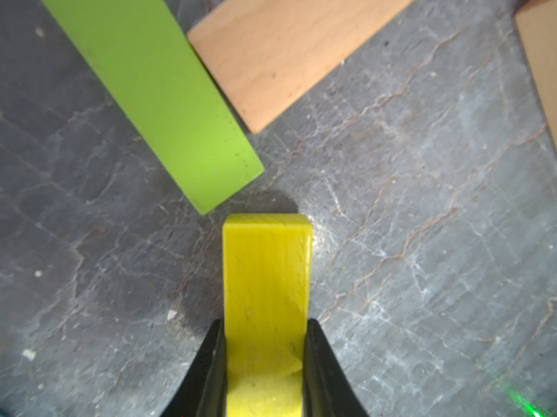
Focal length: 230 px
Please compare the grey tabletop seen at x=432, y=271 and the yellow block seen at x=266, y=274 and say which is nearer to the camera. yellow block
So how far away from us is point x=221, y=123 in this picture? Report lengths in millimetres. 66
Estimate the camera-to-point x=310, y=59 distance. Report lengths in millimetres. 66
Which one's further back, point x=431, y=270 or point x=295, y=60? point x=431, y=270
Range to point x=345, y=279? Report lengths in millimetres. 103
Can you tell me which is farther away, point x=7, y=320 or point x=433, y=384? point x=433, y=384
